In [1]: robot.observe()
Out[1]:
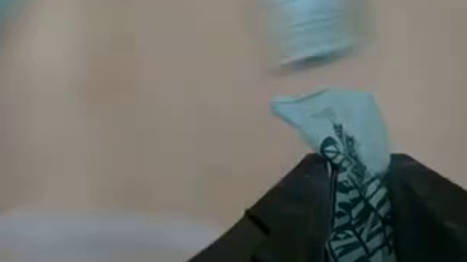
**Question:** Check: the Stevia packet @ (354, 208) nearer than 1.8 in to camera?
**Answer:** nope

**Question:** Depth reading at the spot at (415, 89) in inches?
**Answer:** The estimated depth of the spot at (415, 89) from the camera is 8.2 in.

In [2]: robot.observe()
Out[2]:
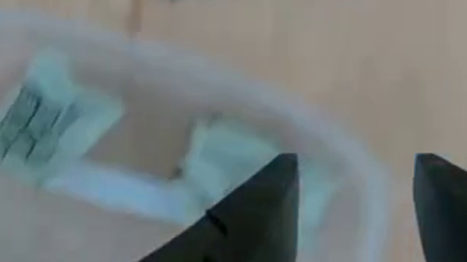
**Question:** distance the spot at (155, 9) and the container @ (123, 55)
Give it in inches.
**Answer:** A string stretched from the spot at (155, 9) to the container @ (123, 55) would measure 0.8 in.

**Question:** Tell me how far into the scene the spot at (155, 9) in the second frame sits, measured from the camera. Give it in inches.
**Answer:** In camera coordinates, the spot at (155, 9) in the second frame has a depth of 7.3 in.

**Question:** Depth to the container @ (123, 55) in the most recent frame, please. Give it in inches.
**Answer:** Looking through the camera, the container @ (123, 55) in the most recent frame is about 7.3 in away.

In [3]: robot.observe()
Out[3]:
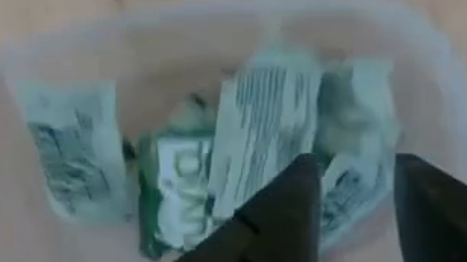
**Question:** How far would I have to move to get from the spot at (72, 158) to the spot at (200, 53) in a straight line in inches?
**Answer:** The real-world distance between the spot at (72, 158) and the spot at (200, 53) is approximately 2.1 in.

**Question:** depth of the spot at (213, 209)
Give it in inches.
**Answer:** Looking through the camera, the spot at (213, 209) is about 6.0 in away.

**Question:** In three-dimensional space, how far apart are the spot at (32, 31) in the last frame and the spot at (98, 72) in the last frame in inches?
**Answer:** The distance of the spot at (32, 31) in the last frame from the spot at (98, 72) in the last frame is about 1.0 in.

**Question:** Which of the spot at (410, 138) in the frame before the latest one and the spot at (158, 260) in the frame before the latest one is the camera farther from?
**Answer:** Of the spot at (410, 138) in the frame before the latest one and the spot at (158, 260) in the frame before the latest one, the more remote from the camera is the spot at (410, 138) in the frame before the latest one.

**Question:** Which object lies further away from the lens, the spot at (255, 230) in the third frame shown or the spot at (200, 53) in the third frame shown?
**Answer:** Of the spot at (255, 230) in the third frame shown and the spot at (200, 53) in the third frame shown, the more remote from the camera is the spot at (200, 53) in the third frame shown.

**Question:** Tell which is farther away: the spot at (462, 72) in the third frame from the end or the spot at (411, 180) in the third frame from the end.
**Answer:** Depth comparison of the spot at (462, 72) in the third frame from the end and the spot at (411, 180) in the third frame from the end: the farther is the spot at (462, 72) in the third frame from the end.

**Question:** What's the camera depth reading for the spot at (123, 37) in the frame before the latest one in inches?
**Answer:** The photo places the spot at (123, 37) in the frame before the latest one at a depth of 7.3 in.

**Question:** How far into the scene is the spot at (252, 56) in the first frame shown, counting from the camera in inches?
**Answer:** The camera is separated from the spot at (252, 56) in the first frame shown by 8.7 in.

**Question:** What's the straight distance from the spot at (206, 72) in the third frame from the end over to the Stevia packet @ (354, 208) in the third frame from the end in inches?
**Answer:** The segment joining the spot at (206, 72) in the third frame from the end and the Stevia packet @ (354, 208) in the third frame from the end has a length of 5.4 in.

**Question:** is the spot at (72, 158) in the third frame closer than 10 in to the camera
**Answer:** yep

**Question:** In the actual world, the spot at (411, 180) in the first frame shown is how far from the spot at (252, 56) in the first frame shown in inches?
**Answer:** The distance separating the spot at (411, 180) in the first frame shown and the spot at (252, 56) in the first frame shown is roughly 5.7 in.

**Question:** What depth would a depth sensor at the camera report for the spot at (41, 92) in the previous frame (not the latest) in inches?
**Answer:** Relative to the camera, the spot at (41, 92) in the previous frame (not the latest) sits at a depth of 7.1 in.

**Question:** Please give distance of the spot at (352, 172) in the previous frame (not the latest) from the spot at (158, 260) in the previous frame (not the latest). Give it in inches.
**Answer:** Measured in 3D, the distance from the spot at (352, 172) in the previous frame (not the latest) to the spot at (158, 260) in the previous frame (not the latest) is 5.9 in.

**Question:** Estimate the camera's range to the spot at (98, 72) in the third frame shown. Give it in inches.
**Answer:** Measured from the camera, the spot at (98, 72) in the third frame shown is 6.9 in away.

